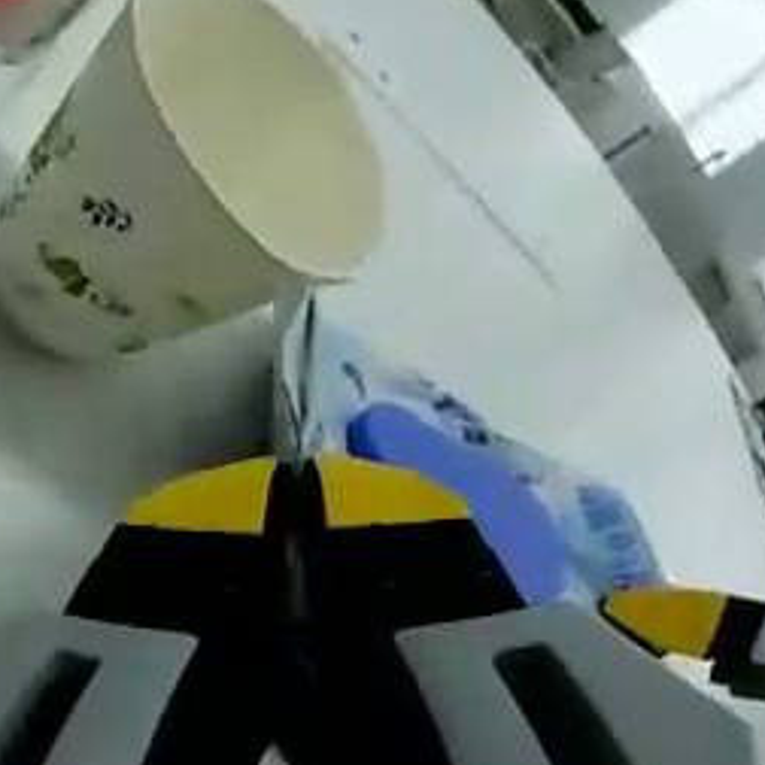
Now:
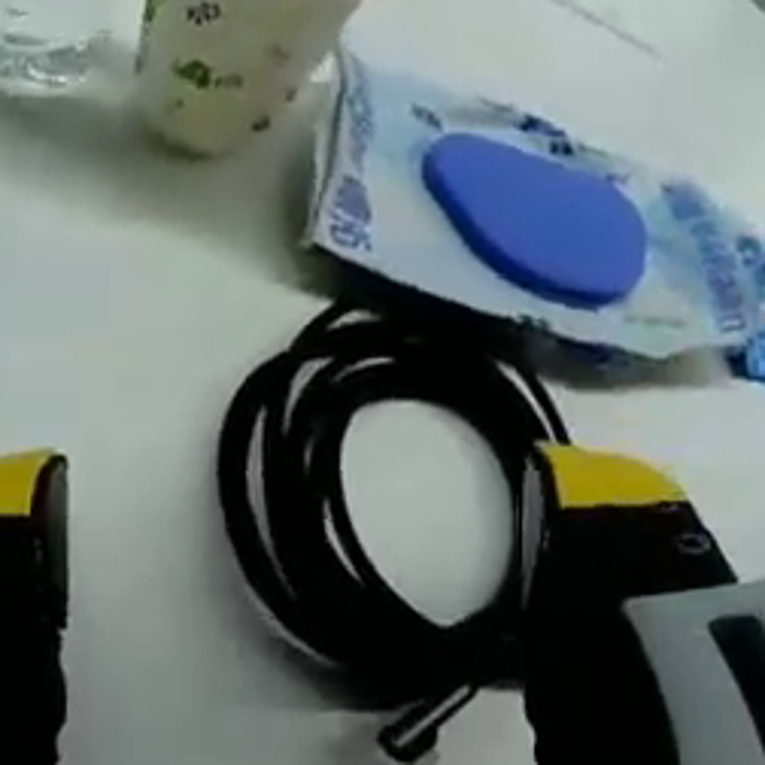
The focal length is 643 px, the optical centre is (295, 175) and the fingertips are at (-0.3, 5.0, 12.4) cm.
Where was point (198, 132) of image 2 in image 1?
[50, 331]
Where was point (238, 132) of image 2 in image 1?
[100, 347]
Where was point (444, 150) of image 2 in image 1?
[368, 419]
